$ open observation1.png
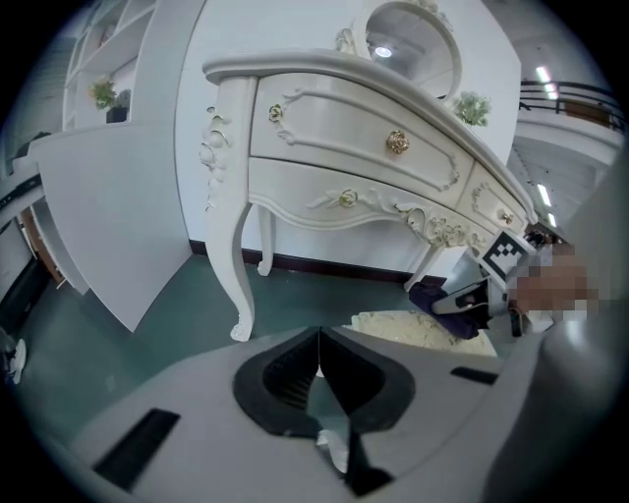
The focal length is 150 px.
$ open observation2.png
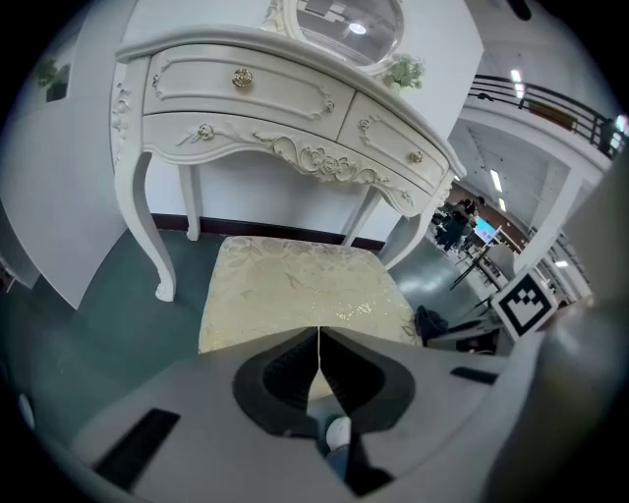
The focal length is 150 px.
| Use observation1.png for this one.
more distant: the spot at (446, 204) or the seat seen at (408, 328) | spot at (446, 204) |
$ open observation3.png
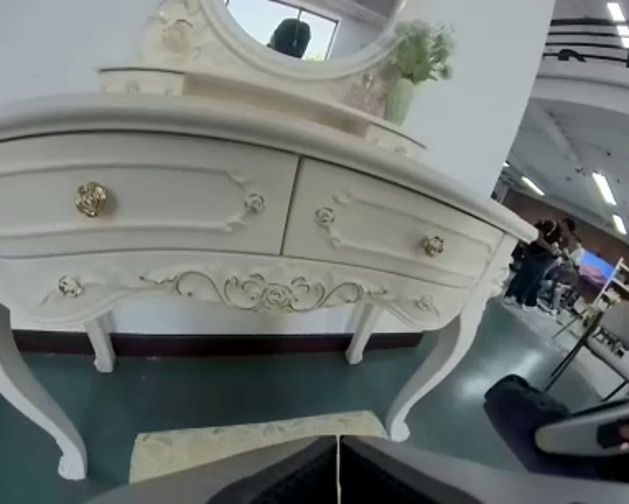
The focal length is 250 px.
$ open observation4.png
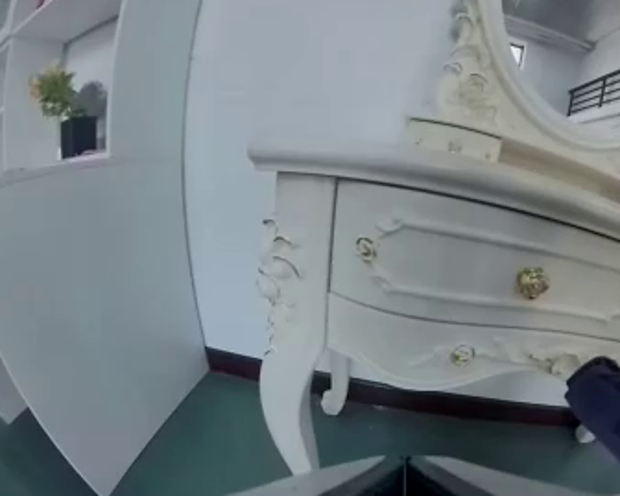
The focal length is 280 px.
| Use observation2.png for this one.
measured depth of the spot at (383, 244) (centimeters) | 123 |
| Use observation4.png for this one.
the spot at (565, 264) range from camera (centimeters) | 20 |
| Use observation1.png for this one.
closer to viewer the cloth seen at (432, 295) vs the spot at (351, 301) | cloth seen at (432, 295) |
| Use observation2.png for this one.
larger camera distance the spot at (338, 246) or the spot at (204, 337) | spot at (338, 246) |
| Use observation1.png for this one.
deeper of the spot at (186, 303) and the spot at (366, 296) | spot at (366, 296) |
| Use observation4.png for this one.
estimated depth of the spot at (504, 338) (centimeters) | 24 |
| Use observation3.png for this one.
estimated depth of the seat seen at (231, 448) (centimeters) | 22 |
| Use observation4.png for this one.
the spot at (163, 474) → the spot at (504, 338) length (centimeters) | 89 |
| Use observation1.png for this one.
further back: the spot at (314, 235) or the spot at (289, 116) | spot at (314, 235) |
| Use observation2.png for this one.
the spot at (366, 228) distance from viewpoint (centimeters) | 106 |
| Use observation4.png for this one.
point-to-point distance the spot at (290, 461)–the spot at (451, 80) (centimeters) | 82 |
